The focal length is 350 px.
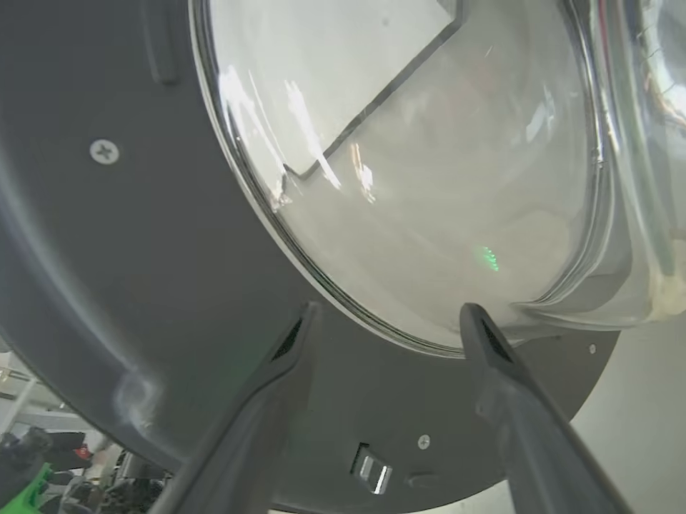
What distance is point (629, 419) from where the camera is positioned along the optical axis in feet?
1.453

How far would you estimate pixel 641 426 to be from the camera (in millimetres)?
426

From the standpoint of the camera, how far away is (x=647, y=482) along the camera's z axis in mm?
383

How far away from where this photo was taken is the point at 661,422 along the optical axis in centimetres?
40.8

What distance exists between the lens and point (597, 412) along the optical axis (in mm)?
479

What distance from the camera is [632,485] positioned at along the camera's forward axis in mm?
394

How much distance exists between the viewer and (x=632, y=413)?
1.456 ft

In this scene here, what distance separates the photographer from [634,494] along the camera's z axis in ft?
1.269

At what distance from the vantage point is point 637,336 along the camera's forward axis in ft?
1.615
